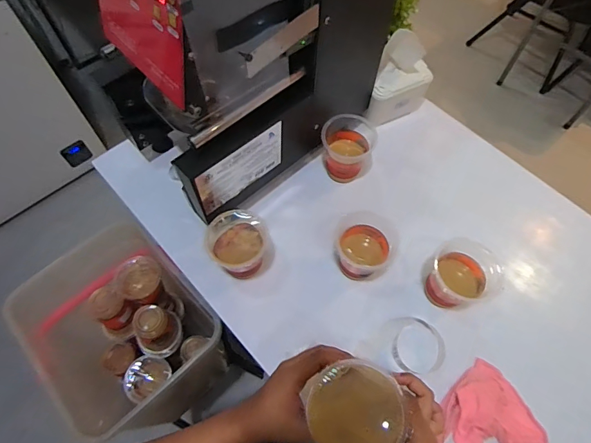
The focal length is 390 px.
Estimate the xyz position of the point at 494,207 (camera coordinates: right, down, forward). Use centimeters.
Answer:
(35.7, -2.4, 70.5)

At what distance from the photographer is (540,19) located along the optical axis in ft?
5.80

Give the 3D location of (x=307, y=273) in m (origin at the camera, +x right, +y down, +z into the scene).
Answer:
(0.020, 0.087, 0.650)

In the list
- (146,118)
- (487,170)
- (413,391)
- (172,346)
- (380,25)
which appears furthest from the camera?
(172,346)

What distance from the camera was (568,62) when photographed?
1.94 m

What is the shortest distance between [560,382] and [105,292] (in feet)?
2.63

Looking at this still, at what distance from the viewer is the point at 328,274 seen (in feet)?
2.14

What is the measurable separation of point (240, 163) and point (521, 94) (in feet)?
6.64

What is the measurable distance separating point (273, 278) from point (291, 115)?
0.855ft

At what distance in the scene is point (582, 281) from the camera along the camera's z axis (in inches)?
24.91

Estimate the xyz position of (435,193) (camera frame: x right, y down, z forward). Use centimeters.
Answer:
(25.5, -5.0, 71.4)

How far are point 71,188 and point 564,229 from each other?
6.027ft

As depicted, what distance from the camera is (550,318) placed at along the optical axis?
61.2cm

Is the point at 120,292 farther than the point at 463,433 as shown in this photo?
Yes

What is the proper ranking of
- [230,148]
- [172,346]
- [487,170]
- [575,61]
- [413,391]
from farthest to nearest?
[575,61] > [172,346] > [487,170] > [230,148] > [413,391]

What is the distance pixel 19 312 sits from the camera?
0.68 meters

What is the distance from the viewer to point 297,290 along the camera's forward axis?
639 mm

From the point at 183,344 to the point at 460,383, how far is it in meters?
0.53

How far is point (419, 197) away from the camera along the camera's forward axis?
71.0cm

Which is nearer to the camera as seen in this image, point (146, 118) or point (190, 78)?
point (190, 78)

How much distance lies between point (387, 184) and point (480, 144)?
200 millimetres

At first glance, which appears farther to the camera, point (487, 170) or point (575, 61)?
point (575, 61)

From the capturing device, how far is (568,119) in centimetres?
194.7
